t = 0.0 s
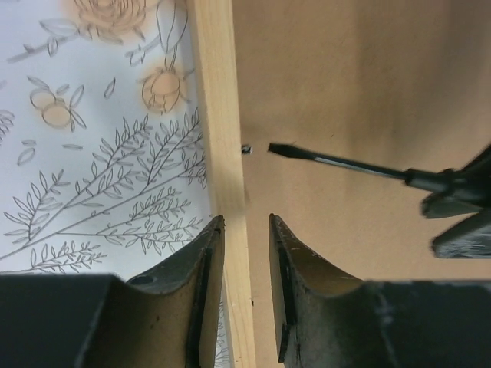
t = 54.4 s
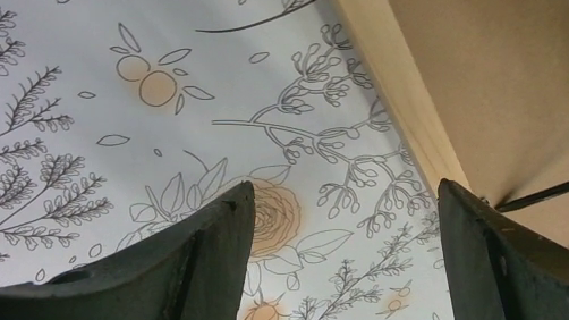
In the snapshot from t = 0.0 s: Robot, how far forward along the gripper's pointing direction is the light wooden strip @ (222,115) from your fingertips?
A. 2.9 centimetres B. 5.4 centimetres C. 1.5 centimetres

A. 2.9 centimetres

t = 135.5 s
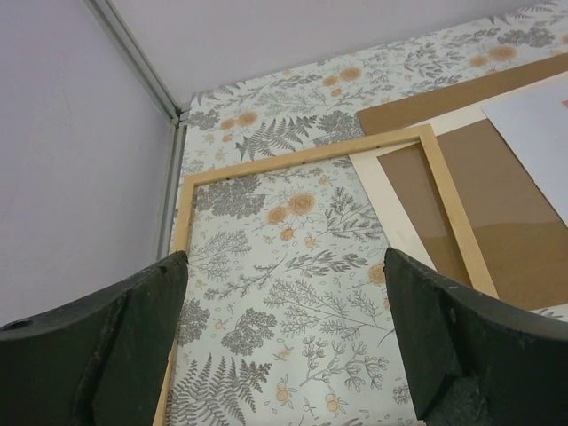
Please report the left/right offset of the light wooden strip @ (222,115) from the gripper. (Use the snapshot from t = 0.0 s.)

1.0 centimetres left

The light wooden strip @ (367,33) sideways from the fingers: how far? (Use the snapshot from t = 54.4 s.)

0.8 centimetres right

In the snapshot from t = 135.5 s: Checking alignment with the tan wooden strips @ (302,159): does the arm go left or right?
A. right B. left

A. right

